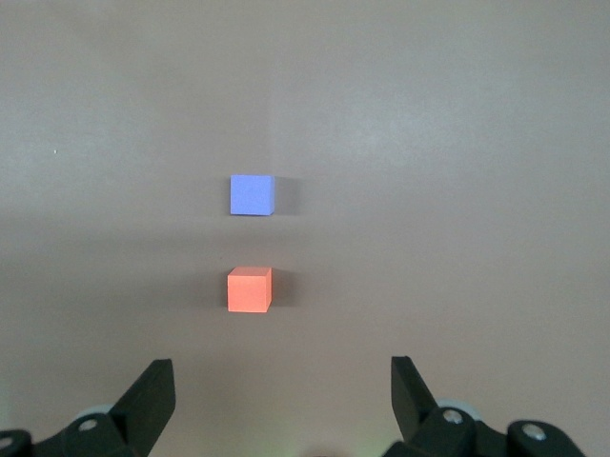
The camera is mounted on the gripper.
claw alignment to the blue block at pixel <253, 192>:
6.8 cm to the left / 7.0 cm up.
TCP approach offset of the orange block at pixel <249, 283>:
41.4 cm.
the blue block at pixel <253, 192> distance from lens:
56.0 cm.
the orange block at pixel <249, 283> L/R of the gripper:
Left.
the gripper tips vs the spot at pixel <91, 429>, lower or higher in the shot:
Higher.
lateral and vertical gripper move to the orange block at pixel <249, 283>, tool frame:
7.7 cm to the left / 7.3 cm down.
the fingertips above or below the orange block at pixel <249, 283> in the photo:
Below.
